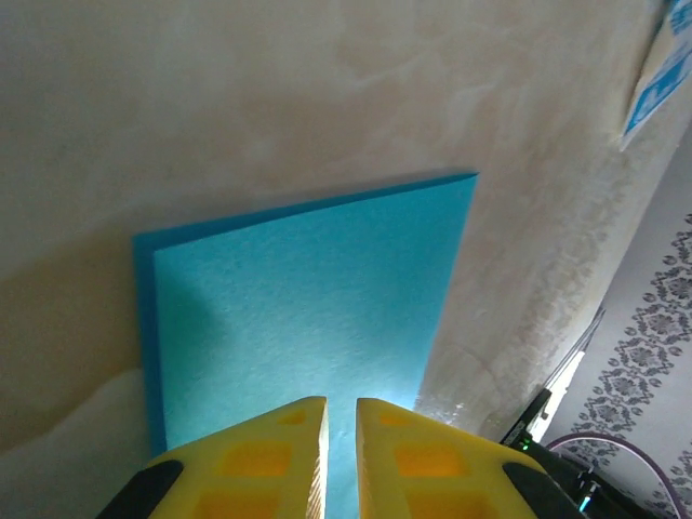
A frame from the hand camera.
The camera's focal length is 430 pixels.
Question: From this vantage point, how far off is point (133, 430)? [m] Answer in a sentence.
Answer: As far as I can tell, point (133, 430) is 0.071 m from the camera.

Question: Farther one, point (410, 431) or point (16, 293)? Answer in a sentence.
Answer: From the camera's viewpoint, the farther of point (410, 431) and point (16, 293) is point (410, 431).

Question: Tell me which of point (433, 202) and point (500, 195) sits nearer to the lens. Answer in a sentence.
Answer: Depth-wise, of point (433, 202) and point (500, 195), the nearer is point (433, 202).

Question: What's the depth of point (601, 83) in this frame? [m] Answer in a sentence.
Answer: The distance between the lens and point (601, 83) is 0.176 m.

Question: How far off is point (655, 279) from whoever took this picture? [m] Answer in a sentence.
Answer: The depth of point (655, 279) is 0.567 m.

Question: If you stretched a string from point (410, 431) straight to point (500, 195), how long would it be? [m] Answer in a sentence.
Answer: distance from point (410, 431) to point (500, 195) is roughly 0.098 m

